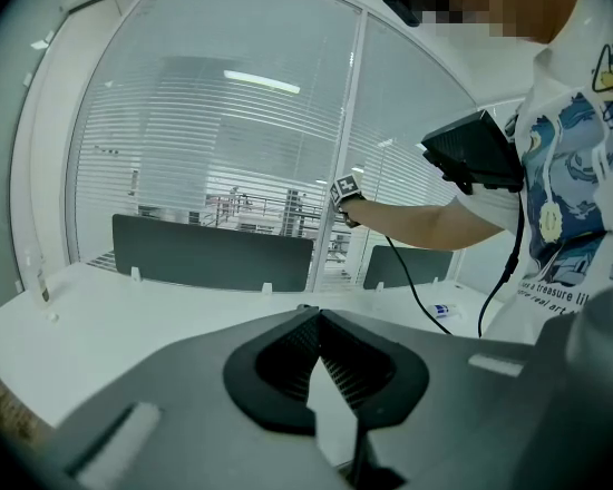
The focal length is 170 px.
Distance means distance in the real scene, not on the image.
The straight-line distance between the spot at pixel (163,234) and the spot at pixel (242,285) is 34.7 centimetres.
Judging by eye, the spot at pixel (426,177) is 76.6 centimetres from the camera.
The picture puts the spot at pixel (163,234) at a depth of 50.6 centimetres.
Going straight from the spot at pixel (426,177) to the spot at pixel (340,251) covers 66.1 centimetres.
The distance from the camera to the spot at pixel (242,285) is 63.5 centimetres.
